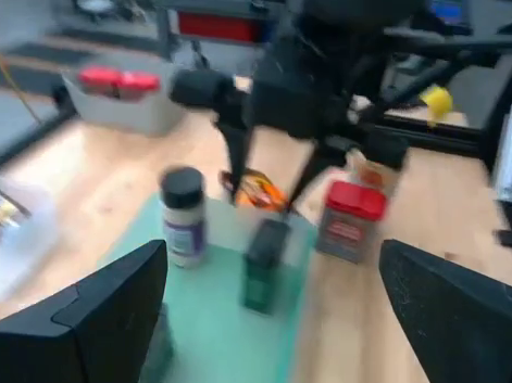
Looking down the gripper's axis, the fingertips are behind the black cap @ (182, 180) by 23.5 centimeters.
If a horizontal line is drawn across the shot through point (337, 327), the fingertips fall above it.
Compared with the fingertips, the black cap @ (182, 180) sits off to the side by 6.7 centimeters to the left.
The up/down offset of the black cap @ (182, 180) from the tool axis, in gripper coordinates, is 4.6 centimeters down.
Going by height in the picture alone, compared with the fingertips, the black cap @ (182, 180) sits higher.
